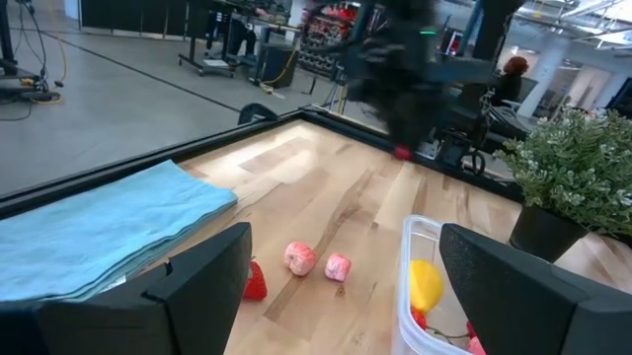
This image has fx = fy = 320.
<question>Does the part of the container near <413, 340> fall inside the left half of the frame?</question>
<answer>no</answer>
<question>Is the horizontal gap from the container near <413, 340> to the right edge bigger than half the image width?</question>
<answer>no</answer>
